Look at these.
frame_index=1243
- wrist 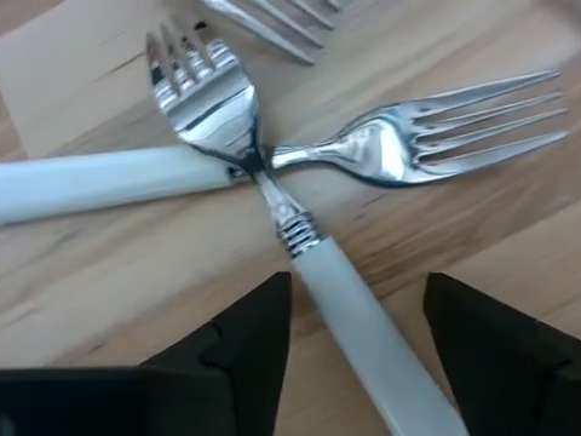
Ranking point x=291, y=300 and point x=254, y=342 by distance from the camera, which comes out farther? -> Point x=291, y=300.
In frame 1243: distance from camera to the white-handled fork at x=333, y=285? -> That's 4.0 in.
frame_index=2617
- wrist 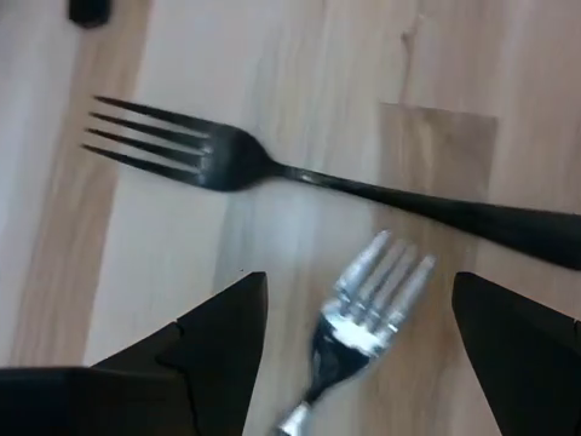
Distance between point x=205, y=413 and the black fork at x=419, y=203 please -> They're about 3.6 in apart.
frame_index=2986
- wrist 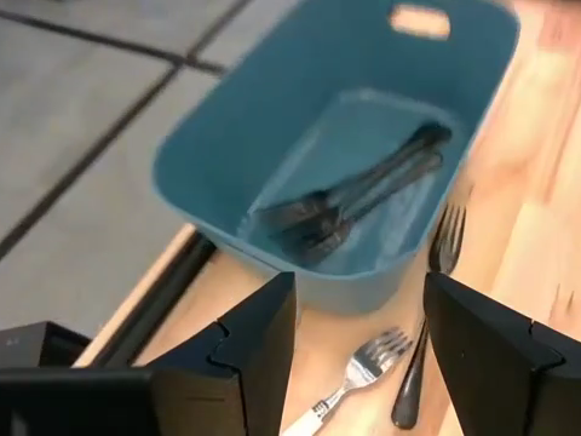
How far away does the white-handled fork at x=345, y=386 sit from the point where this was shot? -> 10.7 in from the camera.
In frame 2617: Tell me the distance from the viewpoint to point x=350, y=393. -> Looks like 5.1 in.
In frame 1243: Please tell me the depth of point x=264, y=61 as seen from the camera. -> It's about 4.5 in away.
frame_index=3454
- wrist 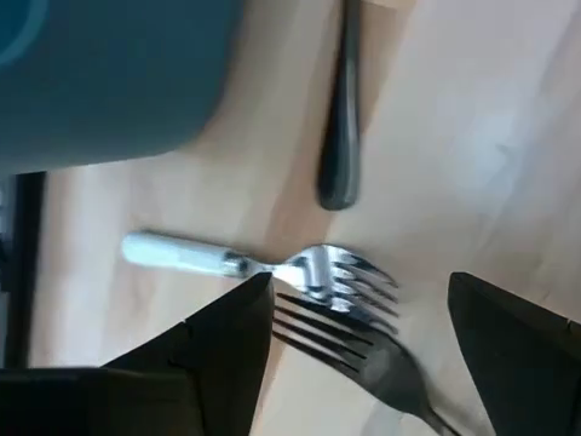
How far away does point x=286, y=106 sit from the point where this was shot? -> Close to 6.0 in.
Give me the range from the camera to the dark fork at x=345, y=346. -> The dark fork at x=345, y=346 sits about 5.7 in away.
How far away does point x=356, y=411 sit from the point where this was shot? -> Looks like 5.7 in.
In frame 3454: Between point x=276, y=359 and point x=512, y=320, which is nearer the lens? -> Point x=512, y=320, I think.
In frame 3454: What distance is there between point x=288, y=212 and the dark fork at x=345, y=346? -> roughly 2.2 in
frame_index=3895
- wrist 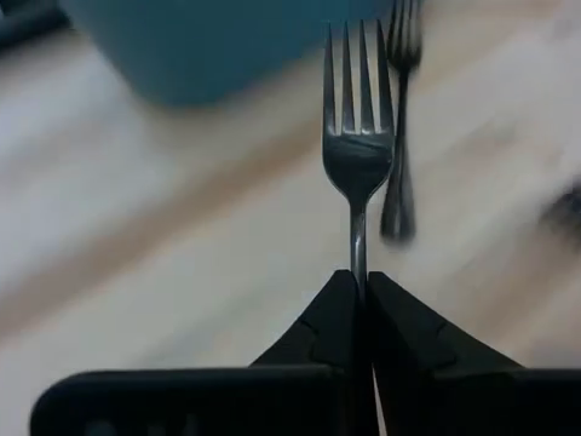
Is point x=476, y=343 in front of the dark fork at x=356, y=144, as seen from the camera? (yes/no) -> Yes
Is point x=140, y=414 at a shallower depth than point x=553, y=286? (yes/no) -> Yes
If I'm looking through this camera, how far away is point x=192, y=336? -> The depth is 7.1 in.
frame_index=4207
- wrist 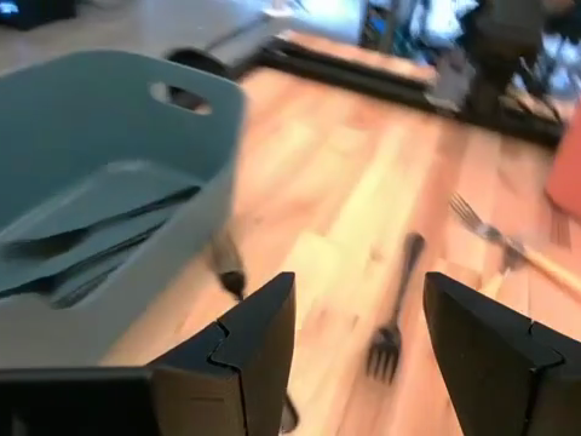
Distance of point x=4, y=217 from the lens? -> Maybe 13.7 in.
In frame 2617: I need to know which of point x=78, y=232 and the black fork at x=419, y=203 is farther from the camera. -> Point x=78, y=232 is further.
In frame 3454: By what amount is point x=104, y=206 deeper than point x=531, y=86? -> That's about 5.8 in.
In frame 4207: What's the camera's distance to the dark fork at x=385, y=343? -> The depth is 11.8 in.
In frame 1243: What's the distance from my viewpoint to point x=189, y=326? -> I'd say 4.4 in.
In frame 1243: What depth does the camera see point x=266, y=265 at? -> Looks like 4.3 in.
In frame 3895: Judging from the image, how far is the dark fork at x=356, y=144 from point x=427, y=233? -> Best guess: 3.7 in.
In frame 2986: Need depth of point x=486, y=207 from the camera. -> It's roughly 12.8 in from the lens.
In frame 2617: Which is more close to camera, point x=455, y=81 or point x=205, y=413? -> point x=205, y=413
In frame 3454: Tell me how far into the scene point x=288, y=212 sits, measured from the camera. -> Close to 6.2 in.
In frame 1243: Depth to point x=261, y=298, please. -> Its depth is about 3.4 in.
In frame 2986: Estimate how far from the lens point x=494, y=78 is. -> The camera is 12.1 in from point x=494, y=78.
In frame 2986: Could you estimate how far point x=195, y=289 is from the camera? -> It's 13.4 in away.
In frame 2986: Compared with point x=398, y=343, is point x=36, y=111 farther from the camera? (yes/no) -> Yes
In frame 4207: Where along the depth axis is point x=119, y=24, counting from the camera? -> About 112.0 in.
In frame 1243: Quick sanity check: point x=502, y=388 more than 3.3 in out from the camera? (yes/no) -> No
